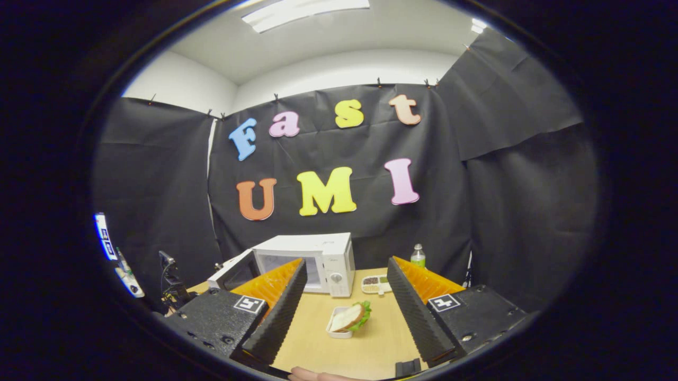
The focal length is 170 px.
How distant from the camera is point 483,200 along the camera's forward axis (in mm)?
677

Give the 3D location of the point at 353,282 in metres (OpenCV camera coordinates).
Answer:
(0.059, 0.468, 0.692)

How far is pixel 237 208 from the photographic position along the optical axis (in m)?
1.030

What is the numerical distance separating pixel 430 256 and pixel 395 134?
87.4 centimetres

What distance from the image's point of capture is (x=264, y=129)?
105.7 cm

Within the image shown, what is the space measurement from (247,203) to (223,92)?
163.4 cm

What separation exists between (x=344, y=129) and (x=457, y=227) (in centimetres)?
98.6

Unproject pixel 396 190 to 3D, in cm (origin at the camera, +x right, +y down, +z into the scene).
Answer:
(31.5, -2.2, 92.9)

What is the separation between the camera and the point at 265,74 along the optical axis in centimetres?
142.6

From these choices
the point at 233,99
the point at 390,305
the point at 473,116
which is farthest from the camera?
the point at 233,99

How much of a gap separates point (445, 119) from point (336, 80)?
39.10 inches

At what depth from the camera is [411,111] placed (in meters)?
0.949

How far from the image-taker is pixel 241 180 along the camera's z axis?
1.042 meters

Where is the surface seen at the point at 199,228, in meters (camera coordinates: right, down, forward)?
(-0.955, 0.266, 0.828)

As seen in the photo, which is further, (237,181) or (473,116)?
(237,181)

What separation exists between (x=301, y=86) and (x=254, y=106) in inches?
19.90

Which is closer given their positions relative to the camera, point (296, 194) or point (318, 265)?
point (318, 265)

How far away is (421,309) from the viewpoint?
0.203 ft

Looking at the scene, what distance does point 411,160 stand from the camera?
92.5cm

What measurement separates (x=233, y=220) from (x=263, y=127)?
790 mm

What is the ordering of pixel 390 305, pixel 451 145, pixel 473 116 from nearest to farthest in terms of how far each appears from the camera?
pixel 390 305 → pixel 473 116 → pixel 451 145

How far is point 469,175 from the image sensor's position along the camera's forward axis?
2.625 ft

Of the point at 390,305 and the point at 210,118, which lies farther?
the point at 210,118
